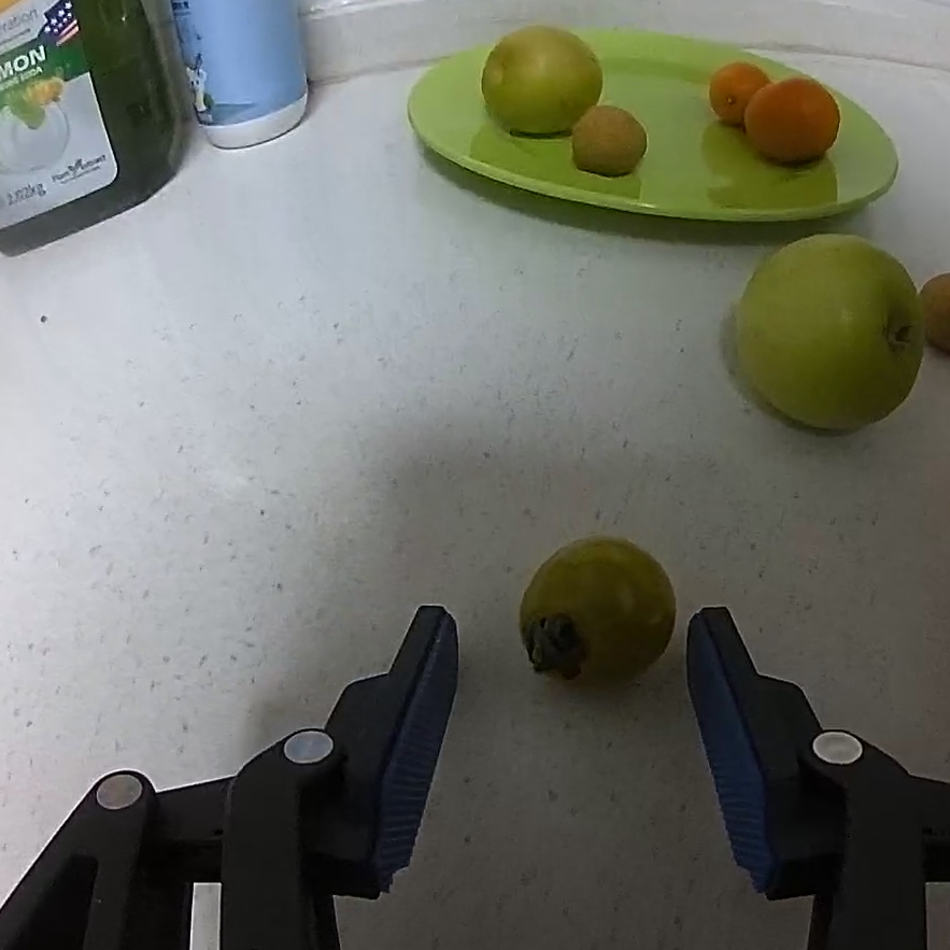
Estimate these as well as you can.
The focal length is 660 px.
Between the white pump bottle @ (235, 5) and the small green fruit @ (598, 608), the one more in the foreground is the small green fruit.
